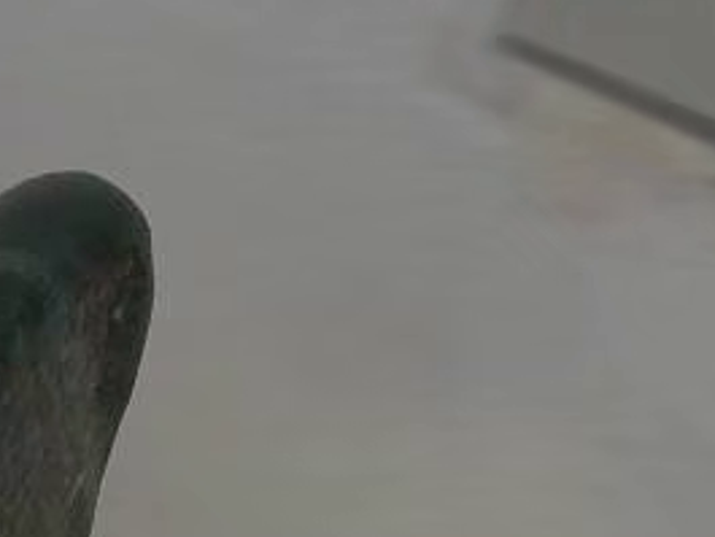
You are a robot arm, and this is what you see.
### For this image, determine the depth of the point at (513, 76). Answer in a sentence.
Its depth is about 36.9 centimeters.

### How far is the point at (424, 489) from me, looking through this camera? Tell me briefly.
44.0 centimeters.

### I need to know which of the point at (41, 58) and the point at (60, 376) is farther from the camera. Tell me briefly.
The point at (41, 58), by depth.

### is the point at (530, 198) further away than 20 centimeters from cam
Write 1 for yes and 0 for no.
1

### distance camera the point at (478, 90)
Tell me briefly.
Around 37.2 centimeters.

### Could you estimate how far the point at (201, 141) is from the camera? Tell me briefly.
38.8 centimeters.

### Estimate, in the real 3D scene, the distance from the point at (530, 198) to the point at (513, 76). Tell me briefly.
roughly 4.5 centimeters

